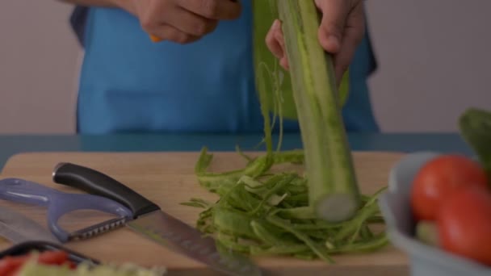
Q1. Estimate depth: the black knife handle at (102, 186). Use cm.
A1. Its depth is about 123.5 centimetres.

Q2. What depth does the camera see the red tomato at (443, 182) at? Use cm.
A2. Roughly 82.6 centimetres.

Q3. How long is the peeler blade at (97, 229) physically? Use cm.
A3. Around 6.5 centimetres long.

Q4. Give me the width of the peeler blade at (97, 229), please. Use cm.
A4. It measures about 1.1 centimetres.

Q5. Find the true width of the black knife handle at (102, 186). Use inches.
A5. 0.9 inches

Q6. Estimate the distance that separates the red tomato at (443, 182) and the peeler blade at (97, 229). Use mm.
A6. Estimated: 448 millimetres.

